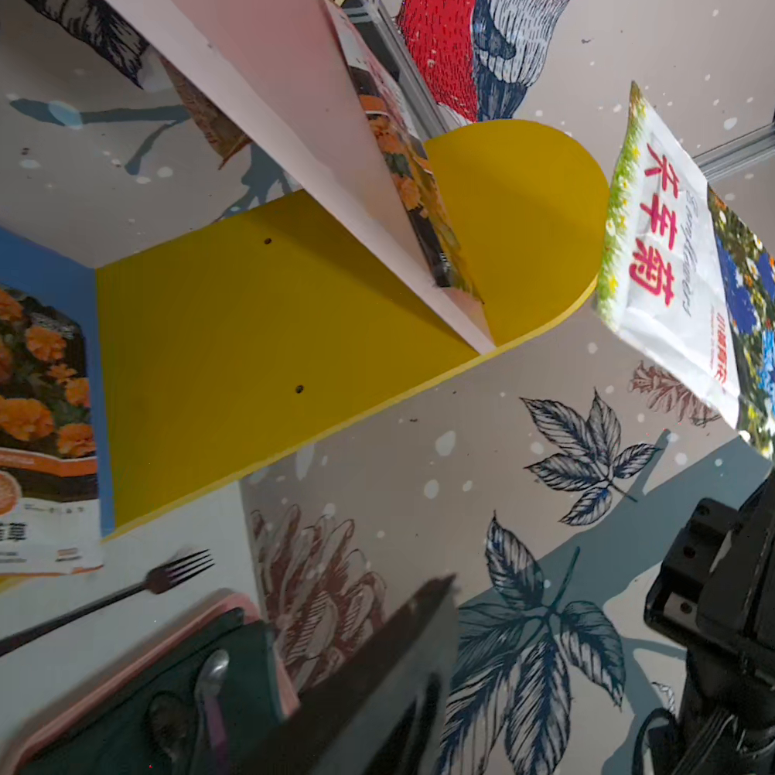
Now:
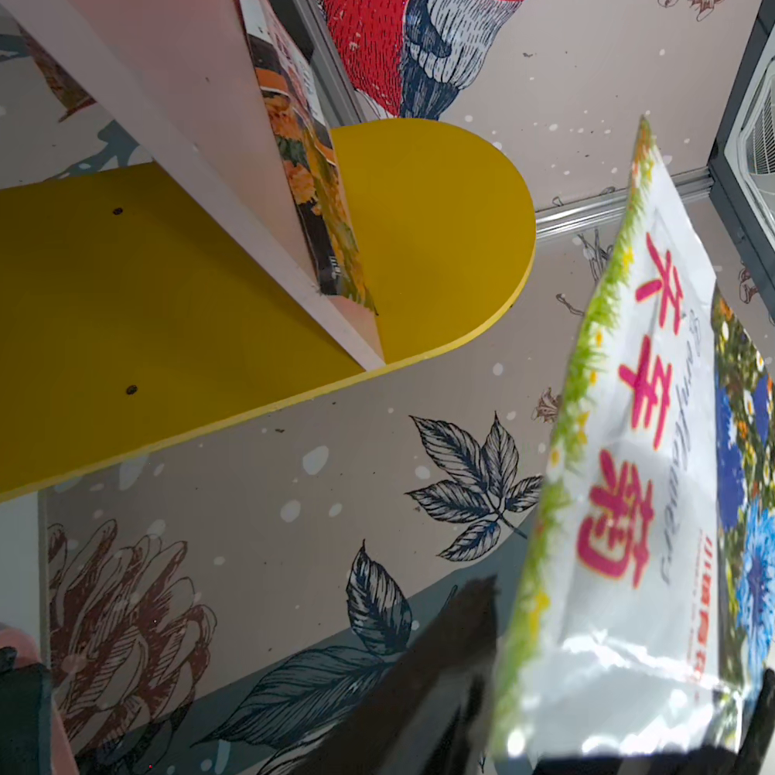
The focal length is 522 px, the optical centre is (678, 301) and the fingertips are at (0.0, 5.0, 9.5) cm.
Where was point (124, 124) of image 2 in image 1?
[275, 155]
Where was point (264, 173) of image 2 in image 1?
[379, 186]
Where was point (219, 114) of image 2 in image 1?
[339, 138]
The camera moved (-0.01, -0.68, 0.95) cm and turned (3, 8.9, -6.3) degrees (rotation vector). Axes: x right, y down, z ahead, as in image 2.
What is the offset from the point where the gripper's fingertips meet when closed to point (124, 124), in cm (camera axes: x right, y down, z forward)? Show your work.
Same point in image 1: (275, 155)
Lens distortion: small
Without the rotation = (275, 155) rotated by (-3, -8.9, 6.3) degrees = (156, 112)
Disparity in x = 156 − 124 = 32 px
Pixels from centre = 156 − 678 = -522 px
Depth = (focal length × move right − pixels from centre × move ahead) ÷ disparity = (522 × (-0.01) − (-522) × 0.95) ÷ 32 = (-5.22 − (-495.9)) ÷ 32 = 490.68 ÷ 32 = 15.3 cm
Right of the camera ≈ -16.3 cm
Down from the camera ≈ -4.9 cm
Offset = (right, down, depth) − fingertips = (-16.3, -4.9, 15.3) − (0.0, 5.0, 9.5) = (-16.3, -9.9, 5.8) cm
Between the fingers? no
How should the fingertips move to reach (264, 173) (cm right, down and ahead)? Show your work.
Same point in image 1: (379, 186)
Lens distortion: small
Without the rotation = (379, 186) rotated by (-3, -8.9, 6.3) degrees = (280, 164)
Disparity in x = 280 − 264 = 16 px
Pixels from centre = 280 − 678 = -398 px
Depth = (focal length × move right − pixels from centre × move ahead) ÷ disparity = (522 × (-0.01) − (-398) × 0.95) ÷ 16 = (-5.22 − (-378.1)) ÷ 16 = 372.88 ÷ 16 = 23.3 cm
Right of the camera ≈ -18.5 cm
Down from the camera ≈ -5.3 cm
Offset = (right, down, depth) − fingertips = (-18.5, -5.3, 23.3) − (0.0, 5.0, 9.5) = (-18.5, -10.3, 13.8) cm
Between the fingers? no
